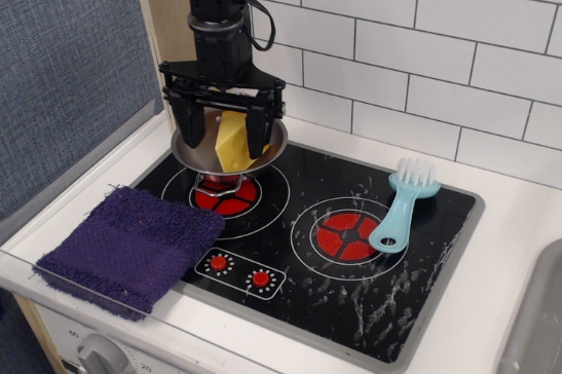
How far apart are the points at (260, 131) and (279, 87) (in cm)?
3.9
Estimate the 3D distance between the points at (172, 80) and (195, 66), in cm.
2.3
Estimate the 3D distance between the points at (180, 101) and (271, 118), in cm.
7.3
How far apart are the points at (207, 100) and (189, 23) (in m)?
0.067
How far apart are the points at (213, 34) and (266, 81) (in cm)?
5.6
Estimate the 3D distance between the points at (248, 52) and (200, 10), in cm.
6.2
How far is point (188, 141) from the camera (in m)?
0.523
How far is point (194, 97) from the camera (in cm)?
50.0
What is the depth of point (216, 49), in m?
0.458
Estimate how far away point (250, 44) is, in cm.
49.4
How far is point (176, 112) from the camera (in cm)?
50.4
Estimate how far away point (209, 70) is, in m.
0.472
